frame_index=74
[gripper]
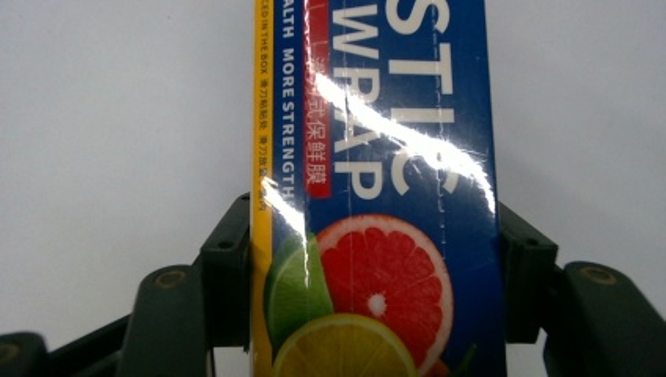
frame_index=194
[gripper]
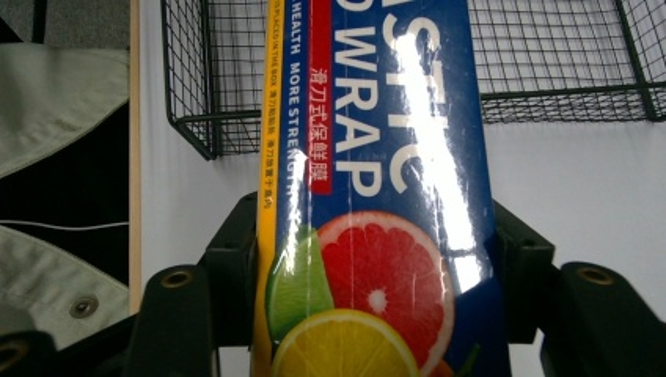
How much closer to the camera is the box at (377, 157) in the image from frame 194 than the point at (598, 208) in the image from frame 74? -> 6.1 centimeters
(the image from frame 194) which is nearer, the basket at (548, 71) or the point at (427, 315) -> the point at (427, 315)
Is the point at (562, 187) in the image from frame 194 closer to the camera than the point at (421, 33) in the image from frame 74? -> no
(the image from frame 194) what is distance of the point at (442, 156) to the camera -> 6.9 centimeters
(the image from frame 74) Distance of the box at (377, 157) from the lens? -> 6.2 centimeters
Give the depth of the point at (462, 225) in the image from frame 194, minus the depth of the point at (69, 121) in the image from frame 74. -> -5.9 centimeters
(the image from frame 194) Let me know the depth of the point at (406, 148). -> 6.9 centimeters
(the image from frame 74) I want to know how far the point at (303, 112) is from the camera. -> 6.3 centimeters
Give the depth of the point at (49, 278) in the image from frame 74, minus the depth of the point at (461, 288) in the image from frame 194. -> 5.8 centimeters
